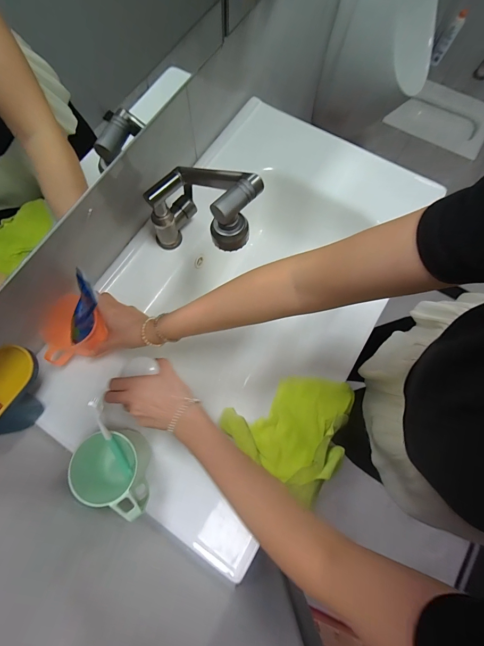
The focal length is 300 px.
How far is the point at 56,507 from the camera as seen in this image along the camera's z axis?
1.221 ft

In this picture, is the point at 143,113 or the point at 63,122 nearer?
the point at 63,122

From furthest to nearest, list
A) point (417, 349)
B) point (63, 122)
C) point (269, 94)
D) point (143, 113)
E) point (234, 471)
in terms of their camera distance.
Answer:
point (269, 94) → point (143, 113) → point (63, 122) → point (417, 349) → point (234, 471)

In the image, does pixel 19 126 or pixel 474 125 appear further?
pixel 474 125

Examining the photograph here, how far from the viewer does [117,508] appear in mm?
369

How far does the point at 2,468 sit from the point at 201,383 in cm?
34.5

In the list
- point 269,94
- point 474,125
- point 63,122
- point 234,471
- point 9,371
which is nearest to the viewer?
point 234,471

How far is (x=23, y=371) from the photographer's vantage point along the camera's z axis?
381 mm

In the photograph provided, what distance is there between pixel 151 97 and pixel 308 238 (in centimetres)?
50.3

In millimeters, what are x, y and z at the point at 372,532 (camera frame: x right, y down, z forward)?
(468, 754, 1141)

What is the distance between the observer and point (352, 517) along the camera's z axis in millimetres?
1173

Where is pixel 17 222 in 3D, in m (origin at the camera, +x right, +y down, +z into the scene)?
(-0.450, -0.203, 0.566)

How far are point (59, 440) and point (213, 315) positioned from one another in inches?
13.52

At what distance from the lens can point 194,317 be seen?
386 millimetres

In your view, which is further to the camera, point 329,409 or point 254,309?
point 329,409

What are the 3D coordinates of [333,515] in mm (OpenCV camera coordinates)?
(340, 720, 1173)

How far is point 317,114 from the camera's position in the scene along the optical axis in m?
1.240

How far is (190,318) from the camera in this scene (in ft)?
1.269

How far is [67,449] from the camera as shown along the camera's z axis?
0.473 meters

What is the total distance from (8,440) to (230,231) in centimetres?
41.9

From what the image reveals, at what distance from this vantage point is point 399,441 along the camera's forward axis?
16.92 inches

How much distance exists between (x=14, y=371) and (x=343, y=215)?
0.663 metres

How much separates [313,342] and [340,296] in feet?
1.130
